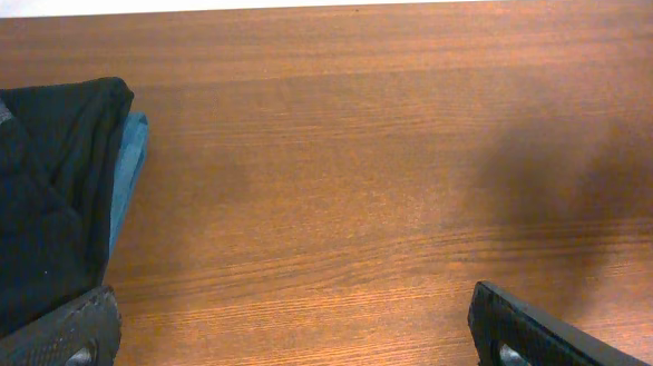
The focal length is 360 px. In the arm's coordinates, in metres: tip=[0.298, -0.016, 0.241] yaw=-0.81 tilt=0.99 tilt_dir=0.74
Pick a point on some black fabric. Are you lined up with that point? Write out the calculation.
Black fabric: pixel (27, 179)
Going straight down, the gripper lands at: (283, 362)
Error right in the image ~ -0.207 m
Error up in the image ~ 0.118 m
Image right, in the arm's axes = (cos(yaw), sin(yaw)) = (cos(-0.81), sin(-0.81)) = (0.689, -0.724)
Image up, in the arm's axes = (-sin(yaw), cos(yaw)) = (0.724, 0.689)
Move = error right * image right + error up * image up = -0.207 * (0.689, -0.724) + 0.118 * (0.724, 0.689) = (-0.057, 0.231) m
New position = tip + move = (0.298, -0.016) + (-0.057, 0.231) = (0.241, 0.215) m
Distance to move = sqrt((-0.057)**2 + 0.231**2) = 0.238 m
Lined up (within 0.02 m)? 0.238 >= 0.02, so no
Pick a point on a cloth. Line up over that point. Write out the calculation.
Cloth: pixel (134, 142)
Going straight down, the gripper lands at: (283, 362)
Error right in the image ~ -0.165 m
Error up in the image ~ 0.202 m
Image right, in the arm's axes = (cos(yaw), sin(yaw)) = (cos(-0.81), sin(-0.81)) = (0.689, -0.724)
Image up, in the arm's axes = (-sin(yaw), cos(yaw)) = (0.724, 0.689)
Move = error right * image right + error up * image up = -0.165 * (0.689, -0.724) + 0.202 * (0.724, 0.689) = (0.033, 0.259) m
New position = tip + move = (0.298, -0.016) + (0.033, 0.259) = (0.331, 0.243) m
Distance to move = sqrt(0.033**2 + 0.259**2) = 0.261 m
Lined up already (within 0.02 m)? 0.261 >= 0.02, so no
